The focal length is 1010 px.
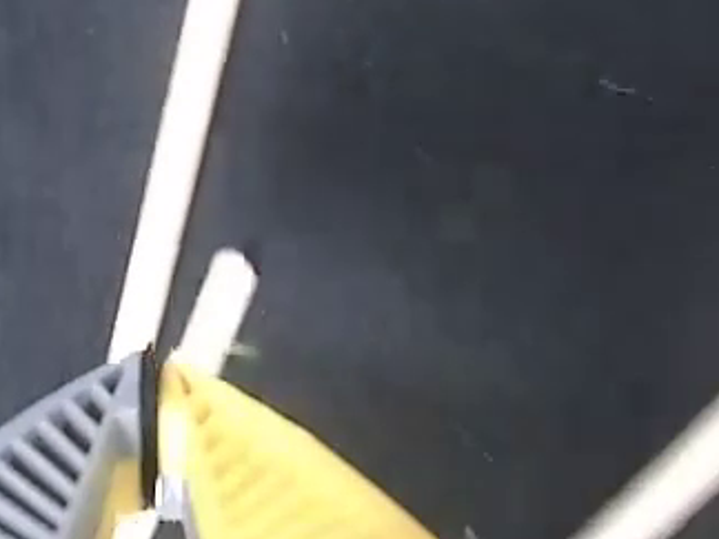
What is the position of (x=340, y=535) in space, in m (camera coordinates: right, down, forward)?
(-0.002, 0.027, 0.103)

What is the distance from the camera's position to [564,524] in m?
0.177

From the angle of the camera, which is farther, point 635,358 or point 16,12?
point 635,358

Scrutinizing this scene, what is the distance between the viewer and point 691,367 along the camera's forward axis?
6.54 inches

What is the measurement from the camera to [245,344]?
155 millimetres

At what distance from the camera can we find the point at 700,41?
5.64 inches

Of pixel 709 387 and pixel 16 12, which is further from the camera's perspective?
pixel 709 387

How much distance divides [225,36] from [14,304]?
0.052m

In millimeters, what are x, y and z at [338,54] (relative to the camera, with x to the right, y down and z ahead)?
(-3, -29, 137)

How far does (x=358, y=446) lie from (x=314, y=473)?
5.4 centimetres

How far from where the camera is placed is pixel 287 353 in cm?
15.7

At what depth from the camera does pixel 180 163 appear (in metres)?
0.141

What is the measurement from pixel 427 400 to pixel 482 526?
2.7cm

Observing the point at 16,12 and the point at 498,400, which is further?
the point at 498,400

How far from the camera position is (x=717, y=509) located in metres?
0.179

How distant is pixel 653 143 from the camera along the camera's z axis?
149 mm

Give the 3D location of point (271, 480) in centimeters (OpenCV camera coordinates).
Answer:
(-1.0, 2.3, 11.2)

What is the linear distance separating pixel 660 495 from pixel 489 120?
7.2 centimetres

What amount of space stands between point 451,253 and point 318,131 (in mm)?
28

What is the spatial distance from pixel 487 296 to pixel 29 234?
69 mm

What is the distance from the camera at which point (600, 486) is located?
17.4 centimetres
